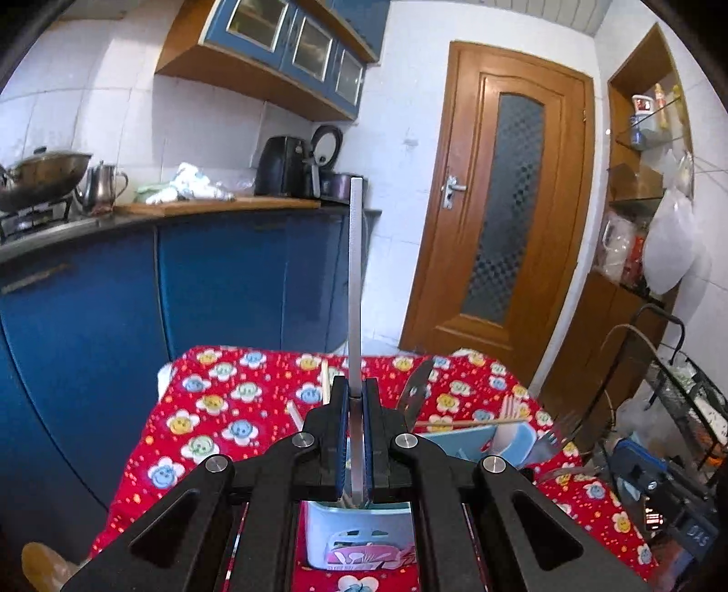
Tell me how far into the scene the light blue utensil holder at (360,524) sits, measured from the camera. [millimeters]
128

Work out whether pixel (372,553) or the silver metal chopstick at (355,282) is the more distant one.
pixel (372,553)

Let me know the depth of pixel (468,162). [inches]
47.9

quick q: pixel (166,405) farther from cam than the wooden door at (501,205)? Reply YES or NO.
NO

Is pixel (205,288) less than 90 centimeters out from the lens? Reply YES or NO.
YES

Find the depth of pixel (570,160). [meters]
0.984

